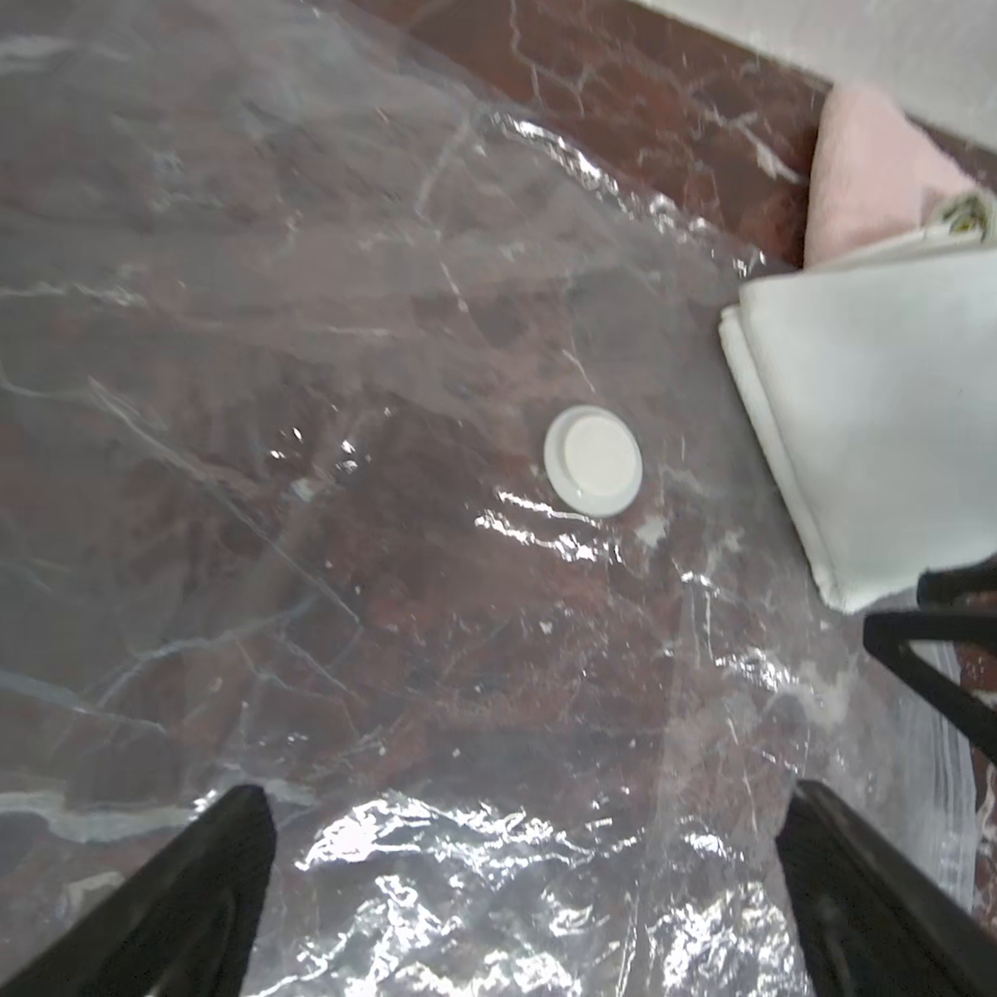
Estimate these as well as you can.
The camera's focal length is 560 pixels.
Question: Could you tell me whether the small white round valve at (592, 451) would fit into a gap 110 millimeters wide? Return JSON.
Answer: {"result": true}

